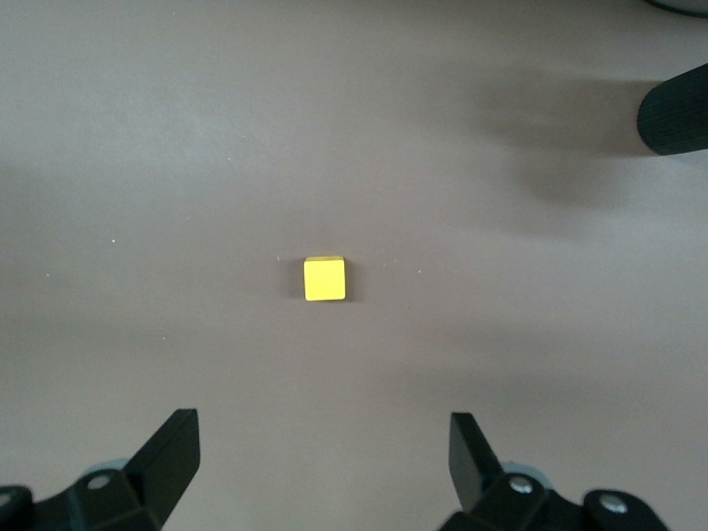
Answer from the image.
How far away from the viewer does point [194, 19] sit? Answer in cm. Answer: 52.9
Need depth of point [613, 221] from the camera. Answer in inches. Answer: 22.7
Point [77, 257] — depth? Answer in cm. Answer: 57.0
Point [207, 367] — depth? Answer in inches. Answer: 23.5
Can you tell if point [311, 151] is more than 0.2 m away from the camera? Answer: yes
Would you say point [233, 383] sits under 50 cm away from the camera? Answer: no
